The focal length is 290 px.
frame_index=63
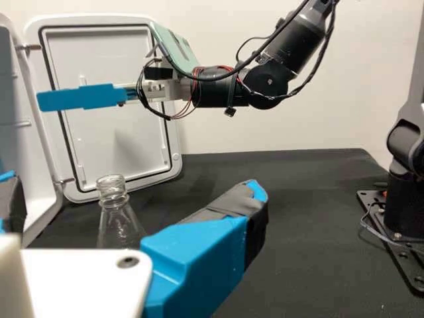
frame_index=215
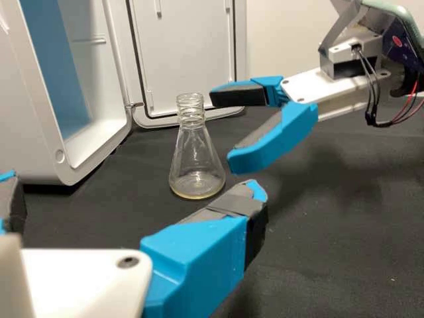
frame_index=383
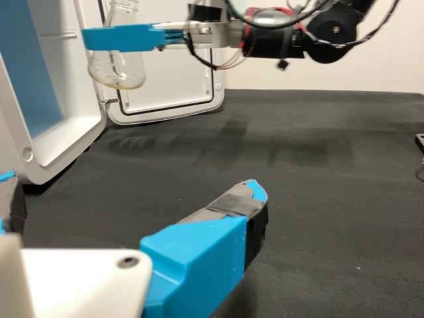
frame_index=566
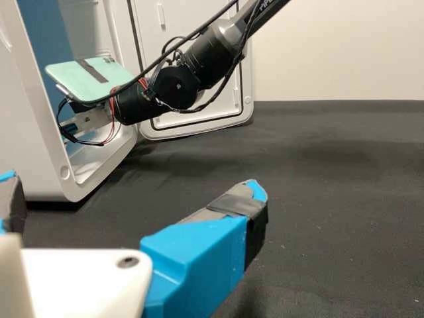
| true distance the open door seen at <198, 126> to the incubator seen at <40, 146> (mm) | 354 |
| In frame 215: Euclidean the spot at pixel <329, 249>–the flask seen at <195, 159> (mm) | 184 |
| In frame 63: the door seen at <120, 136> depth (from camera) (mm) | 652 |
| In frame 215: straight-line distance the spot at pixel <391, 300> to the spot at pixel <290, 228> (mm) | 112 |
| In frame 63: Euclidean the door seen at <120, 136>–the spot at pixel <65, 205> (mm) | 191 |
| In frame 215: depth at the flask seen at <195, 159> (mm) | 378 |
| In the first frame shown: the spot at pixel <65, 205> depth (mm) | 645 |
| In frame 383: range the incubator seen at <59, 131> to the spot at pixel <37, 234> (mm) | 265 |
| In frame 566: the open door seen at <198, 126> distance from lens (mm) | 664 |
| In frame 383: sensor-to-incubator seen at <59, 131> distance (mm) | 553 |
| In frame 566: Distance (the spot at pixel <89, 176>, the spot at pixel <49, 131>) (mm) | 102 |
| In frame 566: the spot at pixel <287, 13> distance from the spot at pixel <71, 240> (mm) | 722 |
